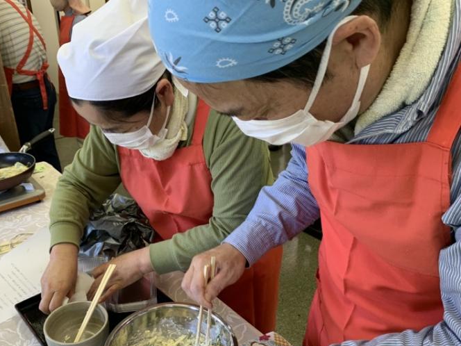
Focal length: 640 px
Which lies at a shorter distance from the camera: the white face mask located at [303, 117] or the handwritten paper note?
The white face mask.
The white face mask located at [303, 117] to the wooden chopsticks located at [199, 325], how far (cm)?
Approx. 44 centimetres.
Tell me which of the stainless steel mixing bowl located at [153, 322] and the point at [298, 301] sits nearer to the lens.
The stainless steel mixing bowl located at [153, 322].
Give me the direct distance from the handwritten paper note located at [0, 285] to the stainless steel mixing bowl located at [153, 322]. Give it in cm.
Approx. 37 centimetres.
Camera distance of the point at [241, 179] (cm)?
Approx. 131 centimetres.
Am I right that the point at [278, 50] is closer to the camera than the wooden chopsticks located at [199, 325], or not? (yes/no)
Yes.
